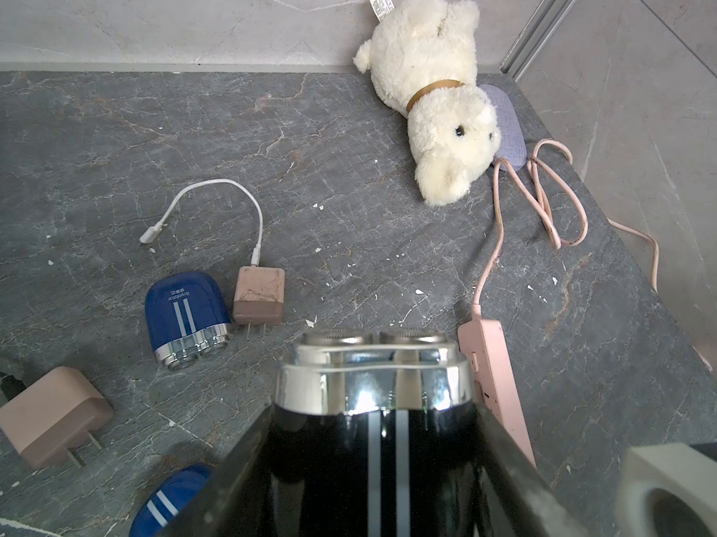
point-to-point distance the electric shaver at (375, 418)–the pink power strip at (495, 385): 24.5 cm.
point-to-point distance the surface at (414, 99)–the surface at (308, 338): 38.2 cm.
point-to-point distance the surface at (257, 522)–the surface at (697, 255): 64.7 cm.
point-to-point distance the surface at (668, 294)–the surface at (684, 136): 23.1 cm.
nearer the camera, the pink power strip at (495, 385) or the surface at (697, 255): The pink power strip at (495, 385).
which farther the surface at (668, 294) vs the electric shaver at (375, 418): The surface at (668, 294).
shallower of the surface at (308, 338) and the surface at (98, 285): The surface at (308, 338).
